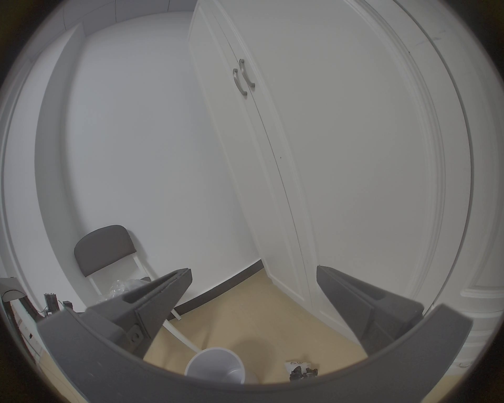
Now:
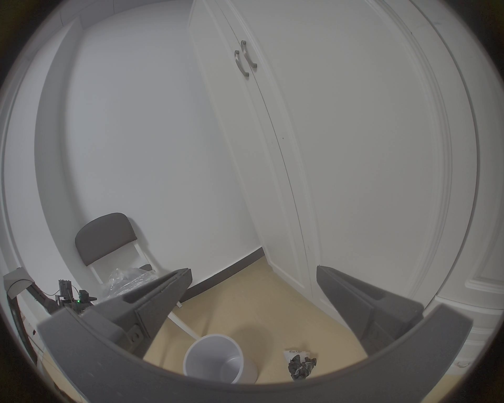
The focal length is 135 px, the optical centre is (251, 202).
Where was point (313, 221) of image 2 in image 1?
[311, 237]
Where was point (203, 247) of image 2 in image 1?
[202, 260]
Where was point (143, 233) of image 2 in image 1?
[143, 246]
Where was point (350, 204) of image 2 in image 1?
[346, 222]
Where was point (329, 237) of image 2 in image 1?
[327, 252]
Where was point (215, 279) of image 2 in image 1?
[214, 292]
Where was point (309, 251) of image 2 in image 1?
[308, 265]
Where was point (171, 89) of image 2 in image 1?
[171, 103]
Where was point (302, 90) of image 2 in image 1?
[299, 111]
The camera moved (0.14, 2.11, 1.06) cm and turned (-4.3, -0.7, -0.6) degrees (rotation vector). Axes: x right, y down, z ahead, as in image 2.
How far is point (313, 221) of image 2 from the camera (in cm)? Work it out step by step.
Match in image 1: (311, 237)
Lens distortion: small
Corrected for the turn = (311, 237) rotated by (4.3, 0.7, 0.6) degrees = (312, 227)
Parallax in y = 227 - 221 = 6 px, too small to triangulate
Depth by eye ~ 35.5 cm
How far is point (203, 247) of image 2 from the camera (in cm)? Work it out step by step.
Match in image 1: (202, 260)
Lens distortion: small
Corrected for the turn = (202, 260) rotated by (4.3, 0.7, 0.6) degrees = (205, 248)
Parallax in x = 205 - 203 = 2 px, too small to triangulate
Depth by eye ~ 87.7 cm
